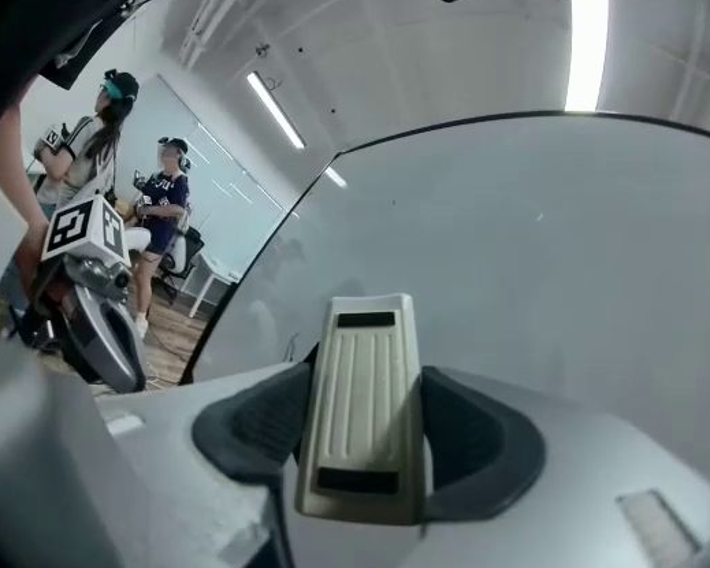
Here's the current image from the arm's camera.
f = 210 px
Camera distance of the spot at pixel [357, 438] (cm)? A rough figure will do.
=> The spot at pixel [357, 438] sits about 8 centimeters away.
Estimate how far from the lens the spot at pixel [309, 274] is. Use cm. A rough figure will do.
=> About 40 centimeters from the camera.
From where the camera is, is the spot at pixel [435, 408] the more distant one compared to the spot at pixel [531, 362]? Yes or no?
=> No
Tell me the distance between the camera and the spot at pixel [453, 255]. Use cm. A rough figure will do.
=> Around 24 centimeters.
